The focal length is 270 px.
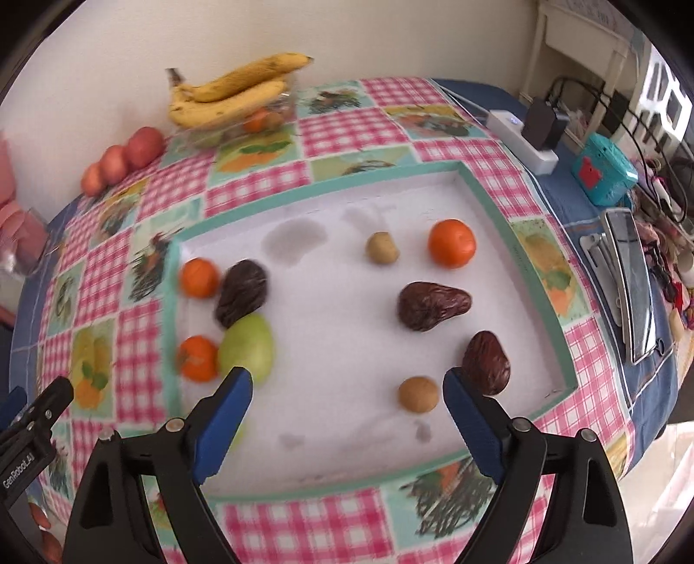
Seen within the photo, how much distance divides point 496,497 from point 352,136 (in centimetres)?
33.8

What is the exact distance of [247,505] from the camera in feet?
0.471

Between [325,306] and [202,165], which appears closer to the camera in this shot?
[325,306]

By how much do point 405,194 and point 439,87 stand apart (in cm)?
31.5

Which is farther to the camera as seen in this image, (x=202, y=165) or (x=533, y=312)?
(x=202, y=165)

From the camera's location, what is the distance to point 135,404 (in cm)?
17.9

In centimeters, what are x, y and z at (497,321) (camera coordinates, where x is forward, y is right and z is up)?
(18.6, 12.0, -1.8)

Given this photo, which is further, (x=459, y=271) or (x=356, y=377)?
(x=459, y=271)

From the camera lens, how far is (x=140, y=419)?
173mm

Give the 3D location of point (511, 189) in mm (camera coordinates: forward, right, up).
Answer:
(241, 188, 123)

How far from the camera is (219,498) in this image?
0.130 metres

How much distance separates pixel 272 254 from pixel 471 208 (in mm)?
193

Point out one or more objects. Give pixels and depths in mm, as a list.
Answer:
- dark wrinkled fruit [241, 293]: 184 mm
- power strip [520, 138]: 246 mm
- green fruit [247, 347]: 159 mm

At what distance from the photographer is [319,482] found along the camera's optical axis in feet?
0.498

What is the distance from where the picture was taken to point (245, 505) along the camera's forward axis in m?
0.144

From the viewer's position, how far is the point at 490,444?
6.4cm

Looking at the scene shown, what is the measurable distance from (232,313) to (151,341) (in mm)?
108

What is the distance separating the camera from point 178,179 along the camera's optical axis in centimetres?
28.7
